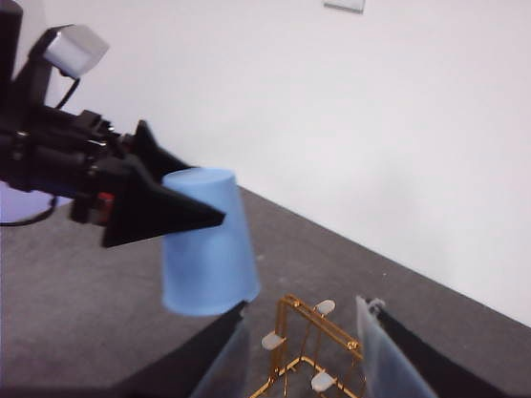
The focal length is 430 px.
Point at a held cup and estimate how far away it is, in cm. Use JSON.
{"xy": [205, 243], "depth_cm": 34.7}
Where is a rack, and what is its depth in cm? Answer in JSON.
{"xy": [306, 358], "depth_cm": 68.3}
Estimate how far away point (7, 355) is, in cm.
61.0
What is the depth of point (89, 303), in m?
0.713
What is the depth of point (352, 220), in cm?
95.9
